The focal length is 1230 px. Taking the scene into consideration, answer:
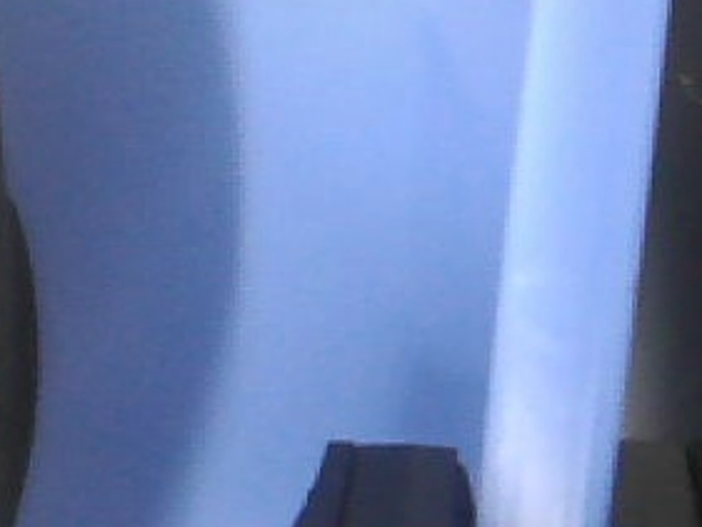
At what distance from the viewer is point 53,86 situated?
9.00 inches

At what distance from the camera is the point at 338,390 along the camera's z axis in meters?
0.194

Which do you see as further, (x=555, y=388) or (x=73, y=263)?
(x=73, y=263)

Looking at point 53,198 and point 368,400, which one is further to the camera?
point 53,198

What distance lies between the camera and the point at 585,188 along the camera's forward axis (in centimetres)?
10.1

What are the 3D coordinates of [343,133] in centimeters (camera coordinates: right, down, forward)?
(-0.1, -2.1, 19.9)

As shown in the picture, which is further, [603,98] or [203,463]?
[203,463]

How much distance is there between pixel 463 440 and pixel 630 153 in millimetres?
97

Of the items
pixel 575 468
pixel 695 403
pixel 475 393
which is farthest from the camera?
pixel 695 403

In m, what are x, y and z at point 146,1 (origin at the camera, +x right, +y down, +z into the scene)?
(-0.035, -0.046, 0.221)

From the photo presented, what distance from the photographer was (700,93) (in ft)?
1.215

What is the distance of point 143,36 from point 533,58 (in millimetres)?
129

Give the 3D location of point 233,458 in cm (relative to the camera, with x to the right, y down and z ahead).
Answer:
(-1.8, 3.0, 19.9)

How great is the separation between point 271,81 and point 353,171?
0.87 inches

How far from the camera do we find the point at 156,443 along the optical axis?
206mm

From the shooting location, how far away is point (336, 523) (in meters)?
0.097

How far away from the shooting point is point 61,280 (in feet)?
0.714

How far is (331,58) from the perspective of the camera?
20.1 cm

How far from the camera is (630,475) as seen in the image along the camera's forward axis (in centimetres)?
9.8

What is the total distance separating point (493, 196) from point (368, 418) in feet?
0.128

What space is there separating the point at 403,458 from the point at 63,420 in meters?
0.120

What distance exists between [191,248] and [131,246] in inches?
0.45

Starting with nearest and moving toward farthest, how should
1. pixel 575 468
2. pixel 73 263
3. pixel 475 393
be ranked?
pixel 575 468 < pixel 475 393 < pixel 73 263
